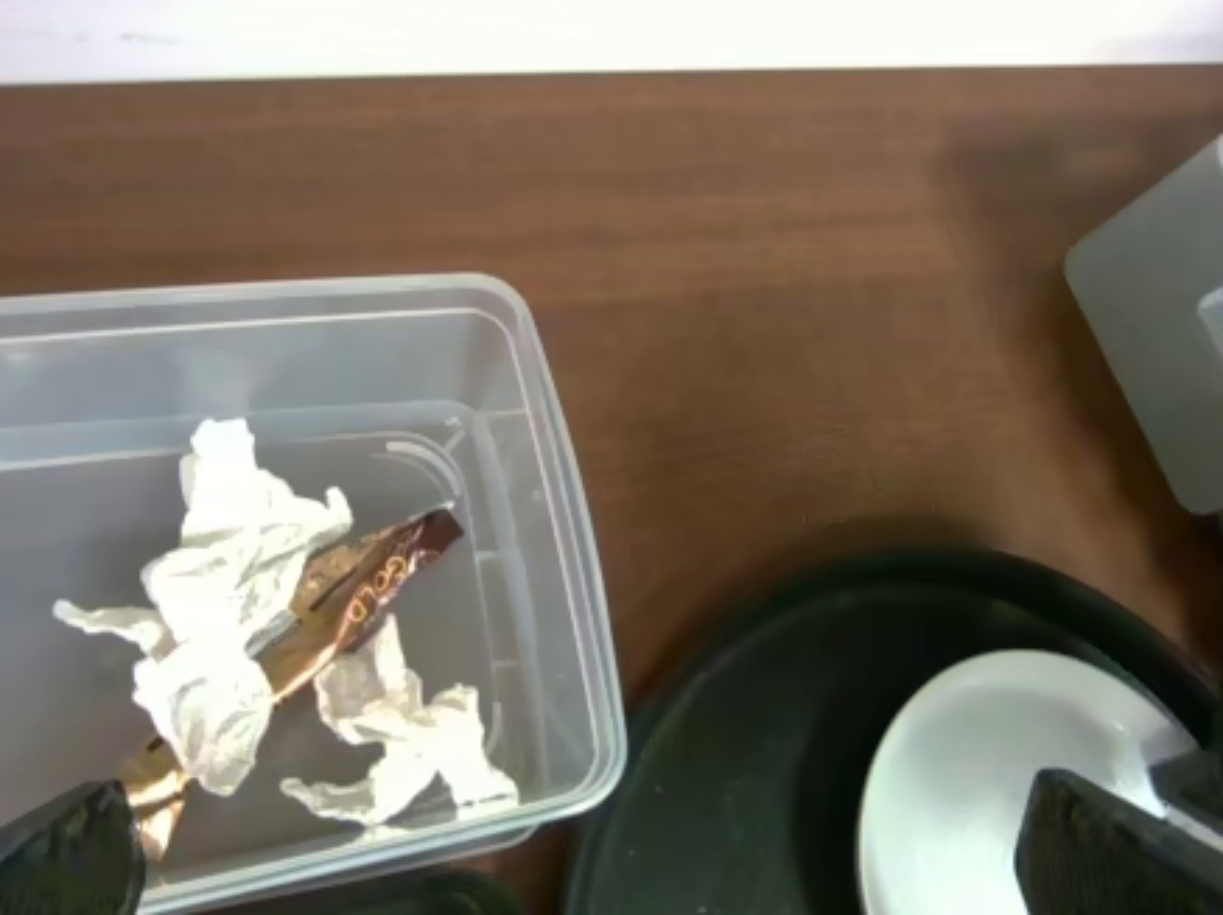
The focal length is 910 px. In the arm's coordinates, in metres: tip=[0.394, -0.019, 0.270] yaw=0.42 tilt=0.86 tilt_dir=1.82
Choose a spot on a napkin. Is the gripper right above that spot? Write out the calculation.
Napkin: pixel (236, 628)
Where the gripper would land: (445, 859)
Offset right in the picture ≈ -0.081 m
Offset up in the picture ≈ 0.077 m
Picture right, in the arm's axes = (cos(yaw), sin(yaw)) = (cos(0.42), sin(0.42)) = (0.913, 0.408)
Picture up, in the arm's axes = (-sin(yaw), cos(yaw)) = (-0.408, 0.913)
Move = offset right · picture right + offset up · picture up = -0.081 · (0.913, 0.408) + 0.077 · (-0.408, 0.913) = (-0.105, 0.037) m
Goal = tip + move = (0.394, -0.019) + (-0.105, 0.037) = (0.289, 0.018) m
Length of the move = √((-0.105)² + 0.037²) = 0.111 m
Lined up (within 0.02 m)? 0.111 ≥ 0.02, so no
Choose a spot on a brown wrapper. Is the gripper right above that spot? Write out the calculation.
Brown wrapper: pixel (362, 580)
Where the gripper would land: (445, 859)
Offset right in the picture ≈ -0.039 m
Offset up in the picture ≈ 0.099 m
Picture right, in the arm's axes = (cos(yaw), sin(yaw)) = (cos(0.42), sin(0.42)) = (0.913, 0.408)
Picture up, in the arm's axes = (-sin(yaw), cos(yaw)) = (-0.408, 0.913)
Move = offset right · picture right + offset up · picture up = -0.039 · (0.913, 0.408) + 0.099 · (-0.408, 0.913) = (-0.076, 0.074) m
Goal = tip + move = (0.394, -0.019) + (-0.076, 0.074) = (0.318, 0.055) m
Length of the move = √((-0.076)² + 0.074²) = 0.106 m
Lined up (within 0.02 m)? 0.106 ≥ 0.02, so no
